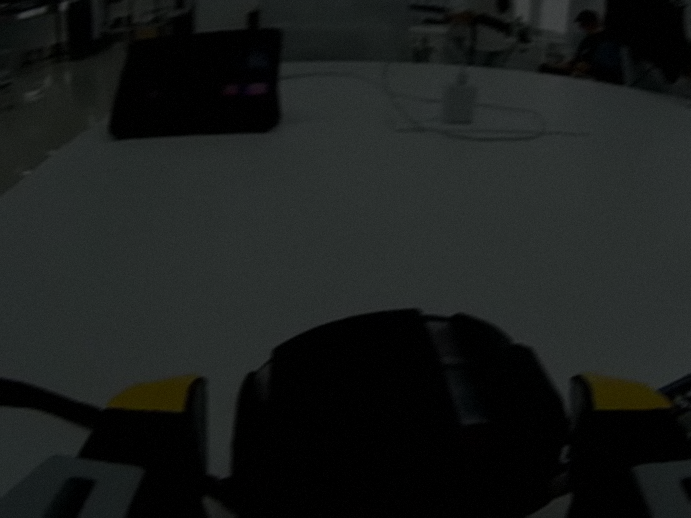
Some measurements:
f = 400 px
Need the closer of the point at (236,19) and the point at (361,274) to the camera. Between the point at (361,274) and the point at (236,19), the nearer to the camera turns out to be the point at (361,274).
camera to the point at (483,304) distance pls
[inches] The point at (483,304) appears at a camera distance of 8.7 inches.
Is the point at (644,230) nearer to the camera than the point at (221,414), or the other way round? In the depth comparison of the point at (221,414) and the point at (644,230), the closer one is the point at (221,414).
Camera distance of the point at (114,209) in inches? The range from the camera to the point at (114,209) is 12.2 inches.
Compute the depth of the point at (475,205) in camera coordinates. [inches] The scene depth at the point at (475,205) is 12.6 inches.
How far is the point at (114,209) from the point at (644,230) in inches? Between the point at (114,209) and the point at (644,230), the distance is 18.3 inches.
